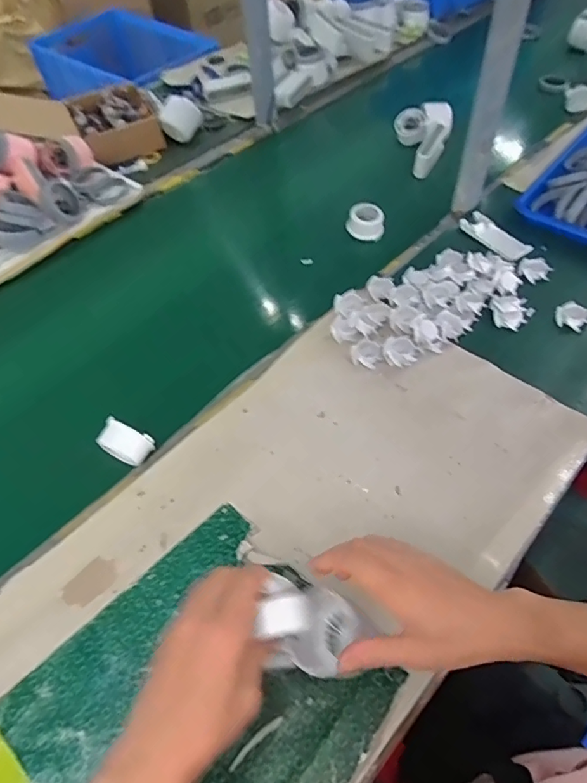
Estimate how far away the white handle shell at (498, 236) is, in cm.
73.5
